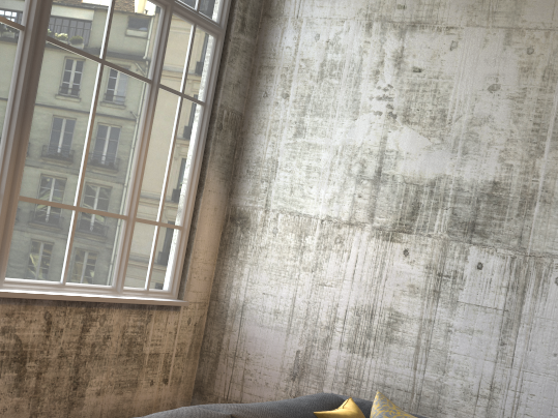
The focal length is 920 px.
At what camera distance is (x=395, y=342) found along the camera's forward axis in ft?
23.6

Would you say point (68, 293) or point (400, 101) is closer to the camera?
point (68, 293)

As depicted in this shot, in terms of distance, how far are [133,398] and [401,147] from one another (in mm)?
2932

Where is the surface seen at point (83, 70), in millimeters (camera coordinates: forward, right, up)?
(6326, -1330, 933)

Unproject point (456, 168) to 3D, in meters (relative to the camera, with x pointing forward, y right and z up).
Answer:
(7.15, 1.37, 0.31)

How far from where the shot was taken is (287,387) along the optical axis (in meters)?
7.57

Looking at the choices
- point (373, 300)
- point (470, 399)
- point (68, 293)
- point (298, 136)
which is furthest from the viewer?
point (298, 136)

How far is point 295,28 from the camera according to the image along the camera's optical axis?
7956 millimetres

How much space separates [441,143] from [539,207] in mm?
924

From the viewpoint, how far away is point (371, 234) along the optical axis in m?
7.40

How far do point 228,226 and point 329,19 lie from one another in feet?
6.37

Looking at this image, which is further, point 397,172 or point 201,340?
point 201,340

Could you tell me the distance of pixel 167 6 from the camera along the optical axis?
703 cm

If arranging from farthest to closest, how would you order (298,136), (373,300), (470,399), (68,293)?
1. (298,136)
2. (373,300)
3. (470,399)
4. (68,293)

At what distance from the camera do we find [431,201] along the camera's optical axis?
721 centimetres

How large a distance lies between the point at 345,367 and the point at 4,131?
3.27 meters

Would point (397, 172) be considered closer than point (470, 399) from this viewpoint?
No

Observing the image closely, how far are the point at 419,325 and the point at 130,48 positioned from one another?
3019mm

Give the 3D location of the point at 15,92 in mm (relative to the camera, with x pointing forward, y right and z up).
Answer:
(5783, -1644, 720)

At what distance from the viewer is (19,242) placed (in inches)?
236

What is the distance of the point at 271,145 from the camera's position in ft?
26.0

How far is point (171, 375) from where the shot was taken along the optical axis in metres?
7.66

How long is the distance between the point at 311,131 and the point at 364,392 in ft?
7.25
